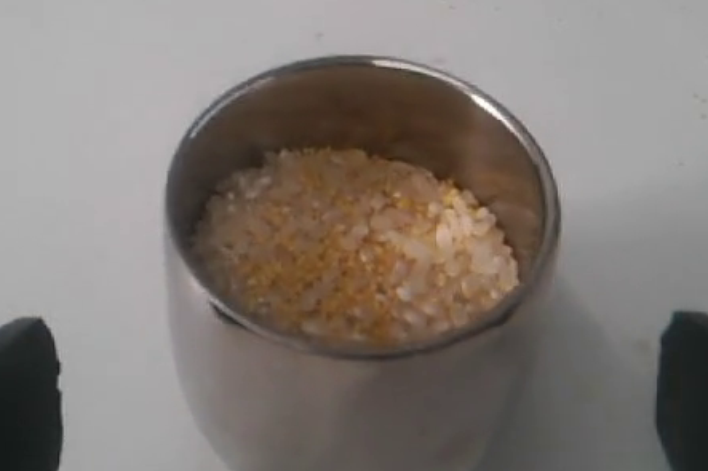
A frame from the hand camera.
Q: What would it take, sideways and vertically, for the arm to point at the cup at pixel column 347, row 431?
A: 2 millimeters to the left, 11 millimeters down
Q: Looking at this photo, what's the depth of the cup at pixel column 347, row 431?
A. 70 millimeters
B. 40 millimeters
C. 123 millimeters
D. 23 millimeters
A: C. 123 millimeters
